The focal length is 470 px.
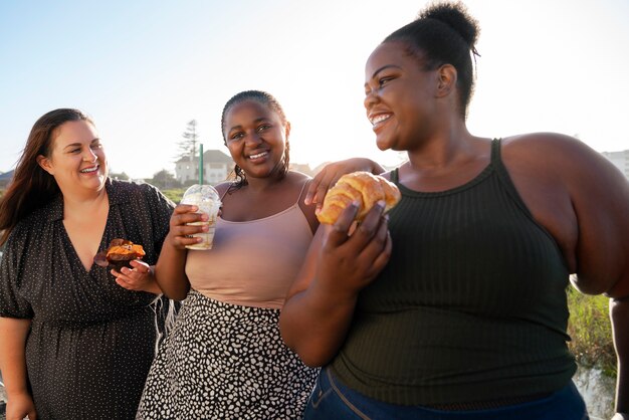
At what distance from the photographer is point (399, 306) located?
1389mm

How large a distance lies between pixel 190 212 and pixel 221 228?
260mm

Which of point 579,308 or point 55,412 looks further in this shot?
point 579,308

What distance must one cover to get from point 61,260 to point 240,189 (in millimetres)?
1215

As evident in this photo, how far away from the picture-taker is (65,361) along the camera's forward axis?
273cm

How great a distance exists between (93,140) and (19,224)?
0.73 metres

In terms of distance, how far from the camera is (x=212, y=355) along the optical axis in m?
2.17

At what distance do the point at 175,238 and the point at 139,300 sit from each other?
32.1 inches

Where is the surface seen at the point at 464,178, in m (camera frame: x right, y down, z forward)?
(0.48, -0.10, 1.49)

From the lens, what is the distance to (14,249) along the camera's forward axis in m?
2.95

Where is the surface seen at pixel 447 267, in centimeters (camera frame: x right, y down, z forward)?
(38, 16, 132)

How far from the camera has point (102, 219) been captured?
3.00 metres

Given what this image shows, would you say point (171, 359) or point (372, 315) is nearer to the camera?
point (372, 315)

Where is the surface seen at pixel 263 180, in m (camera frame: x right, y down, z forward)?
(-0.28, -0.16, 2.54)

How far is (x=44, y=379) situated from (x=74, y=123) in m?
1.59

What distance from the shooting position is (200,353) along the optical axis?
2197mm

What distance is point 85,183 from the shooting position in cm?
293

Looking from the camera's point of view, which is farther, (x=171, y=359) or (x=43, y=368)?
(x=43, y=368)

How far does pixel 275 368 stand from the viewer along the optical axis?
216 centimetres

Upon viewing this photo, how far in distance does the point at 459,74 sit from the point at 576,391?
1.09m

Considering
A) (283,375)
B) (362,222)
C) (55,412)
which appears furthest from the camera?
(55,412)

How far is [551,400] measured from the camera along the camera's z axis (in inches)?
50.8

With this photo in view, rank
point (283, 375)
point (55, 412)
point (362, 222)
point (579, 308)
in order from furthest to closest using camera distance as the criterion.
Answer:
point (579, 308), point (55, 412), point (283, 375), point (362, 222)
